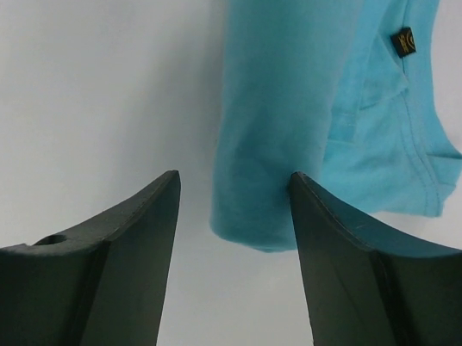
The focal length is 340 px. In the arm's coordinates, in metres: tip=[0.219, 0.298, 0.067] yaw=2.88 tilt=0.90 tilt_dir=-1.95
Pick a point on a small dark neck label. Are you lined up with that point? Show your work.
Small dark neck label: pixel (403, 40)
Going straight down, the gripper lands at: (233, 180)
Offset right in the image ≈ 0.118 m
Offset up in the image ≈ 0.082 m
Image right, in the arm's axes = (cos(yaw), sin(yaw)) = (cos(2.88), sin(2.88)) = (-0.966, 0.259)
Image up, in the arm's axes = (-sin(yaw), cos(yaw)) = (-0.259, -0.966)
Move = offset right × image right + offset up × image up = 0.118 × (-0.966, 0.259) + 0.082 × (-0.259, -0.966) = (-0.135, -0.049) m
Goal = tip + move = (0.219, 0.298) + (-0.135, -0.049) = (0.084, 0.249) m
Distance to move = √((-0.135)² + (-0.049)²) = 0.144 m
Lined up (within 0.02 m)? 0.144 ≥ 0.02, so no
